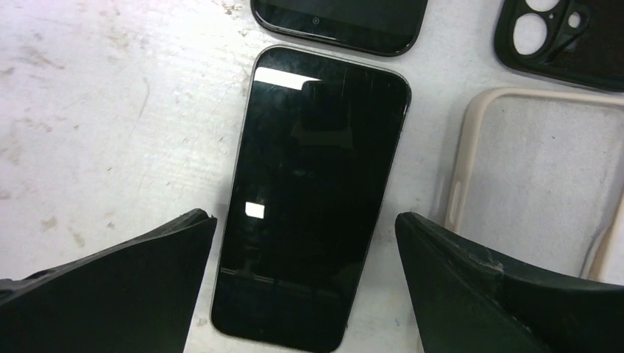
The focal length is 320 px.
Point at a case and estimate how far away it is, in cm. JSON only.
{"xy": [537, 184], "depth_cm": 15.3}
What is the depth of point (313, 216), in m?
0.154
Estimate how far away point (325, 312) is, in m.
0.166
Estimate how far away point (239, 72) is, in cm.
14.6
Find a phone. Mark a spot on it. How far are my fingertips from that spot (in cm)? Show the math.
Where the fingertips would meet: at (303, 215), depth ~ 14.9 cm
Phone: at (309, 198), depth ~ 15.2 cm
Forward = object depth - fingertip depth = 15.2 - 14.9 = 0.3 cm
Right of the fingertips ~ 0.3 cm
Down from the fingertips ~ -0.7 cm
Total distance = sqrt(forward**2 + right**2 + down**2) = sqrt(0.3**2 + 0.3**2 + (-0.7)**2) = 0.8 cm
